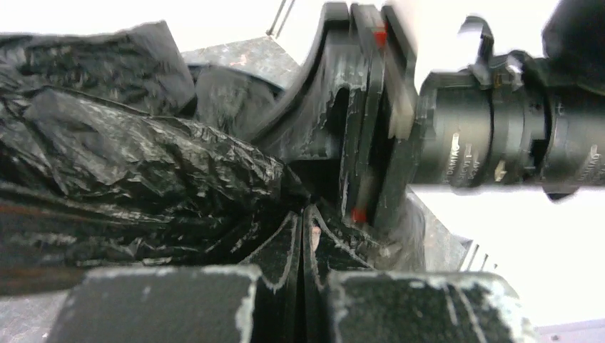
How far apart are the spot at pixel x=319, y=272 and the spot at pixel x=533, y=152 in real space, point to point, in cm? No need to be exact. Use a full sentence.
The Euclidean distance from the spot at pixel x=319, y=272 to the spot at pixel x=533, y=152 measures 11 cm.
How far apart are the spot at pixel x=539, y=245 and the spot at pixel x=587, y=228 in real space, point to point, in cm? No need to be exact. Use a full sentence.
The Euclidean distance from the spot at pixel x=539, y=245 to the spot at pixel x=587, y=228 measures 9 cm.
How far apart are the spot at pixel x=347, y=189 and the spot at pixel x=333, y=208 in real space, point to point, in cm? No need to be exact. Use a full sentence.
The Euclidean distance from the spot at pixel x=347, y=189 to the spot at pixel x=333, y=208 measures 2 cm.
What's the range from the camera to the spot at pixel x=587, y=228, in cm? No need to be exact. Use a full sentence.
From the lens, the spot at pixel x=587, y=228 is about 57 cm away.
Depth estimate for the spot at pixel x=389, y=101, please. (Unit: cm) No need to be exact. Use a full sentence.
The estimated depth of the spot at pixel x=389, y=101 from the camera is 10 cm.
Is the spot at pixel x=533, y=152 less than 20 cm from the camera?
Yes.
